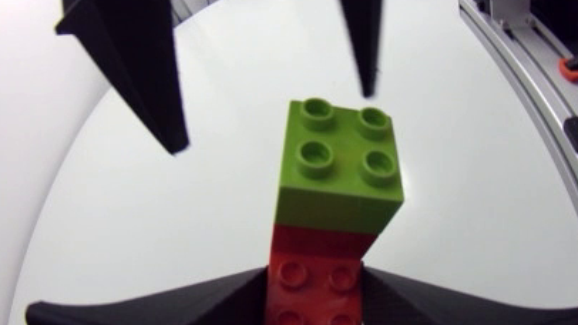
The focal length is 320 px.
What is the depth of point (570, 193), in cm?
20.7
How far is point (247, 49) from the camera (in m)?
0.532
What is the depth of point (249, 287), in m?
0.082
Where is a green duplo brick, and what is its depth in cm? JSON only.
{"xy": [340, 183], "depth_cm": 7.6}
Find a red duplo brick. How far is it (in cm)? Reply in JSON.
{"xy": [315, 282], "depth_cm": 10.0}
